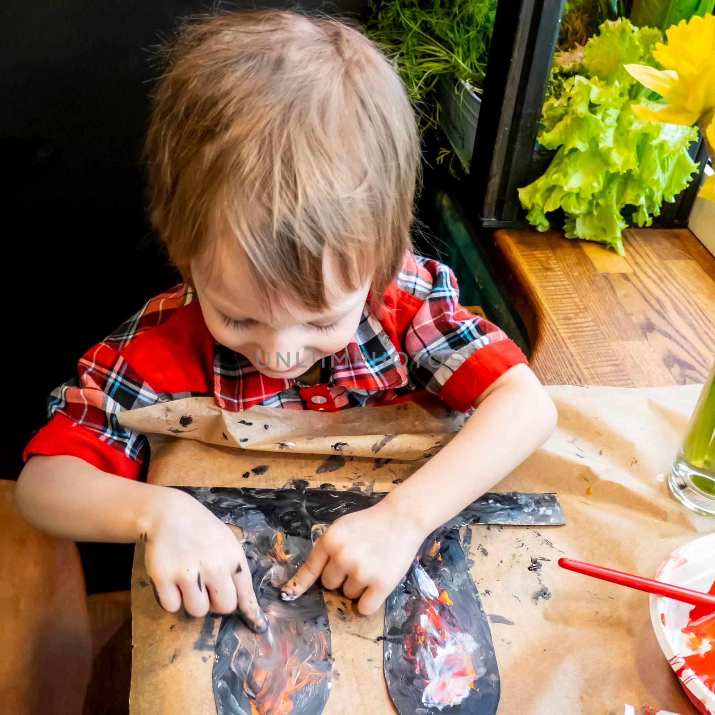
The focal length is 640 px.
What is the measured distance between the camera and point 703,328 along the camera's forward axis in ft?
3.09

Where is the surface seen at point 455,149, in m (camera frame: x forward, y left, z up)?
(1.31, -0.20, 0.42)

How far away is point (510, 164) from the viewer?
3.53 feet

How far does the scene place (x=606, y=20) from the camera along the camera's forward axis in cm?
106

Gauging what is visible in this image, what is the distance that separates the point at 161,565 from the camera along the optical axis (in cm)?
57

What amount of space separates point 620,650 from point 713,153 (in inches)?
17.0

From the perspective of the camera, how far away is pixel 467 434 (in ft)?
2.34

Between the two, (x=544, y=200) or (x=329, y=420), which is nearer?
(x=329, y=420)

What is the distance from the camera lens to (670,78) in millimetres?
552

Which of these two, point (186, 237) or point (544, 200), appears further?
point (544, 200)

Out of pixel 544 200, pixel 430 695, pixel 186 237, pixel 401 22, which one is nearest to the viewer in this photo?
pixel 430 695

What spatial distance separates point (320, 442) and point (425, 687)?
265mm

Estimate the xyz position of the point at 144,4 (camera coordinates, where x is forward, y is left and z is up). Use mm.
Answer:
(1148, 381, 631)

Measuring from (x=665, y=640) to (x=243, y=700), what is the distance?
350mm

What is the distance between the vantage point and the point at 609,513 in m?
0.66

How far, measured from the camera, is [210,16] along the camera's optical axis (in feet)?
2.68

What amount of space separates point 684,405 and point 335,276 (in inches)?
18.4

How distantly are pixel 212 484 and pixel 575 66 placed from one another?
34.3 inches

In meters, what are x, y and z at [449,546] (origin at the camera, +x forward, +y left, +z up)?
(0.64, -0.09, -0.19)

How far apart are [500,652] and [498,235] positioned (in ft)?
2.41

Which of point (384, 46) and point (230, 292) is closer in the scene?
point (230, 292)

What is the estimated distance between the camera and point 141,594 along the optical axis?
0.58 m

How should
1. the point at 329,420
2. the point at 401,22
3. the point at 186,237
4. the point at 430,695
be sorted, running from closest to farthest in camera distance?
the point at 430,695
the point at 186,237
the point at 329,420
the point at 401,22
